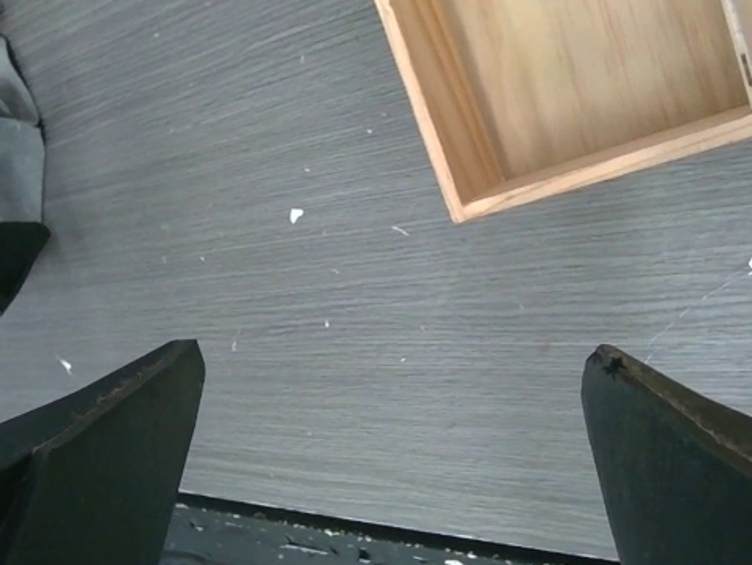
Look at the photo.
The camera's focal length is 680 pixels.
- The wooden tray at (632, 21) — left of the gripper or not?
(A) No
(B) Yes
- A
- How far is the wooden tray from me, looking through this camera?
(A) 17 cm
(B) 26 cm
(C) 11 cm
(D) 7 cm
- B
